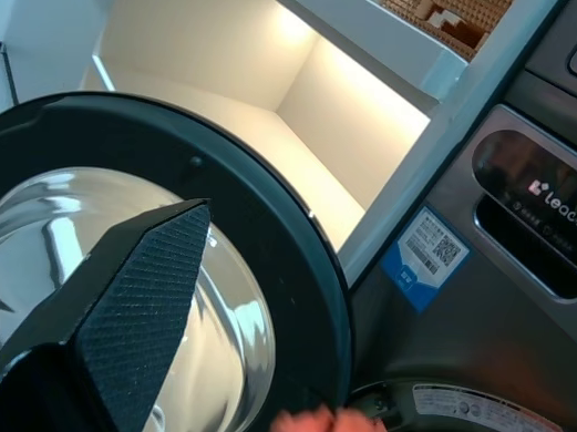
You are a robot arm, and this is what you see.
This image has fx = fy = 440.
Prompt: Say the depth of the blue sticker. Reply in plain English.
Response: It's roughly 15 in from the lens.

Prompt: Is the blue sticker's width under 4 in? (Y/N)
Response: Y

